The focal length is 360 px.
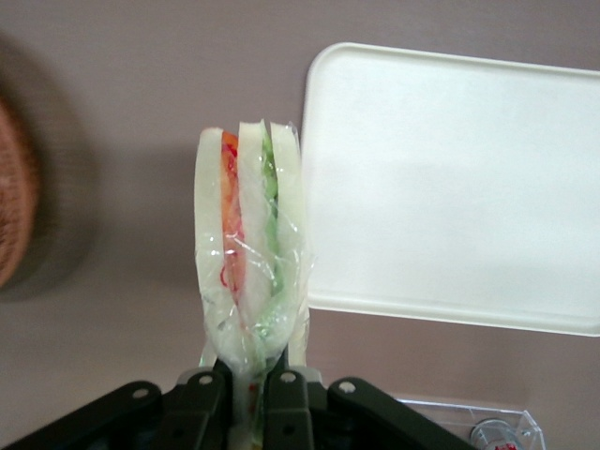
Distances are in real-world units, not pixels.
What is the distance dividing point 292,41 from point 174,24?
0.357 ft

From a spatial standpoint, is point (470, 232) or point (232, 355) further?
point (470, 232)

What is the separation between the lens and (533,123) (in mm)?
348

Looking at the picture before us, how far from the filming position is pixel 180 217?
1.267ft

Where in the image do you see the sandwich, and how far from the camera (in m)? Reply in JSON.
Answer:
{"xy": [251, 254], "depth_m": 0.129}

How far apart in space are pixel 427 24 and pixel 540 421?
48.6 cm

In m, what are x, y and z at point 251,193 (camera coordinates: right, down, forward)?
(-0.019, -0.014, 0.136)

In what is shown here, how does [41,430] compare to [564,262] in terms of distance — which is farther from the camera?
[564,262]

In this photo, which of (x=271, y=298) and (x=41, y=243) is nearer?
(x=271, y=298)

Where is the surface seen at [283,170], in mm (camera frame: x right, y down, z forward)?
(-7, -23, 141)

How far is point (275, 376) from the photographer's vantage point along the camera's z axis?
0.118 m

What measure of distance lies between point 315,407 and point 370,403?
1.7 cm

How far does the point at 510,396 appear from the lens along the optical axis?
448mm

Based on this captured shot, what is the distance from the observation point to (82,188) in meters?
0.377

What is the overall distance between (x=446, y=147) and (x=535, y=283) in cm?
18.7

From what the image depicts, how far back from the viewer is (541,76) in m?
0.335

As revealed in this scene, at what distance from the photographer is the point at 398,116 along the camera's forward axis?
349 mm

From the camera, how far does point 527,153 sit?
35.6 cm
